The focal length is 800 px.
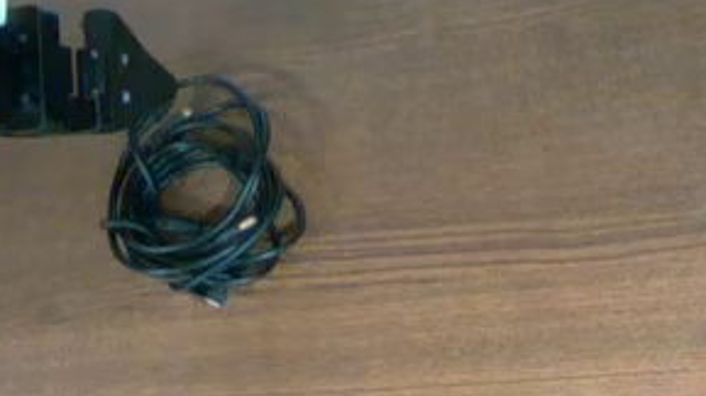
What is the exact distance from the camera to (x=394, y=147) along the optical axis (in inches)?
21.69

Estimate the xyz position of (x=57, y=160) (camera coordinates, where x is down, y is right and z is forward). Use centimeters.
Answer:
(-2.9, -22.8, 64.6)

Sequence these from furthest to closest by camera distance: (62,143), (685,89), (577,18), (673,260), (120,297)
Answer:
1. (62,143)
2. (120,297)
3. (577,18)
4. (685,89)
5. (673,260)

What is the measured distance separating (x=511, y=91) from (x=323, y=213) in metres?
0.153

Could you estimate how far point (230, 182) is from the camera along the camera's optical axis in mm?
585

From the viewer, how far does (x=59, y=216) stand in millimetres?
628

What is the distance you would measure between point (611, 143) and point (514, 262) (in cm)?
10.0

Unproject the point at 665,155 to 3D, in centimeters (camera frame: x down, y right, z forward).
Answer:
(-2.7, 19.8, 48.5)

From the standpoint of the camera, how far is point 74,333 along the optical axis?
1.939 feet

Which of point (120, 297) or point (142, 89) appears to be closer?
point (142, 89)

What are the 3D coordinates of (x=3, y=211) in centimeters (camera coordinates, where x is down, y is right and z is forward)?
(1.1, -27.0, 64.7)

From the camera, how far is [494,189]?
0.517 metres

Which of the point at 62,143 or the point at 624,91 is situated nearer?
the point at 624,91

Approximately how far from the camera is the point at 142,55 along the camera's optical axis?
47.7cm

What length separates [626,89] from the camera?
0.508 meters

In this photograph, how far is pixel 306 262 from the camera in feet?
1.792

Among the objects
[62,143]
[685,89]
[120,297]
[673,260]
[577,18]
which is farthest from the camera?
[62,143]

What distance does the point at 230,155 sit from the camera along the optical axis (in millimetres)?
586

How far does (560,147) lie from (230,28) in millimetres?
275

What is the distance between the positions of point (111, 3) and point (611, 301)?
0.466 meters

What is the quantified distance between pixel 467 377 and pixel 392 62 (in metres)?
0.230

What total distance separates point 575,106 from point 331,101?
0.571 ft

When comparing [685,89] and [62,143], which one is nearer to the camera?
[685,89]
